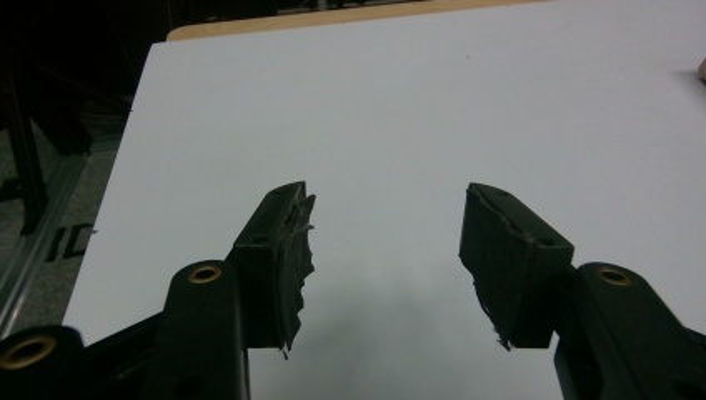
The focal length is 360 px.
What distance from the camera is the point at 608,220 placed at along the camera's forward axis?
20.2 centimetres

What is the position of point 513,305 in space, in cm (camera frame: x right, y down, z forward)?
(3.5, 2.3, 7.9)

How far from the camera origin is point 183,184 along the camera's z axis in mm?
229

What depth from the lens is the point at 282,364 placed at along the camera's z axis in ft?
0.503

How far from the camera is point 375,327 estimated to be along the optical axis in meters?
0.163

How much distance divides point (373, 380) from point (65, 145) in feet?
4.779

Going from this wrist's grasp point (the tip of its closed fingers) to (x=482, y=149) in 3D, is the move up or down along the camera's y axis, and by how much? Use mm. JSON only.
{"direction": "up", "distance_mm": 43}

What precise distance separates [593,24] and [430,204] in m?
0.337

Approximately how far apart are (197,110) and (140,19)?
1.152 m

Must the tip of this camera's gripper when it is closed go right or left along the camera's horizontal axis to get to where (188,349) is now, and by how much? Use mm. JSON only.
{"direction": "left", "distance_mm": 34}

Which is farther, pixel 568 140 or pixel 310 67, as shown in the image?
pixel 310 67

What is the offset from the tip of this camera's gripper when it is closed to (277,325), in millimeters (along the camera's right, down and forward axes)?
(-26, 20, -34)

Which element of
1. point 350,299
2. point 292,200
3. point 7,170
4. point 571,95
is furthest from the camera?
point 7,170

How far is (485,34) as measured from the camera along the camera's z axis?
373mm

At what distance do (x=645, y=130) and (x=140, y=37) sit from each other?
1386mm

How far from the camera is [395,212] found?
0.210m

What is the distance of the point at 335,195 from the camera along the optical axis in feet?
0.722

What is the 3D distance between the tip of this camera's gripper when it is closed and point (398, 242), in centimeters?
8.5

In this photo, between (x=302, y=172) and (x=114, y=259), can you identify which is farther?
(x=302, y=172)

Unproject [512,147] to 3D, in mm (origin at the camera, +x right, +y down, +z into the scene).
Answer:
(109, -36, 248)

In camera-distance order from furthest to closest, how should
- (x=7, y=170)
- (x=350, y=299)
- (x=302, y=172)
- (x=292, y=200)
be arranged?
(x=7, y=170), (x=302, y=172), (x=350, y=299), (x=292, y=200)

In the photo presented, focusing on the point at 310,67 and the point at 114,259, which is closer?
the point at 114,259

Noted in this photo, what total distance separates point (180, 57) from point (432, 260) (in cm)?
31.4

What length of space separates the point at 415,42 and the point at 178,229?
28.6 cm

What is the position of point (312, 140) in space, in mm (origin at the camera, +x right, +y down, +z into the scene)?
(-29, -42, 257)

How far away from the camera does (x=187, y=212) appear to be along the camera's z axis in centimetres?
21.3

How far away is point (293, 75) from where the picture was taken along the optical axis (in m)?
0.321
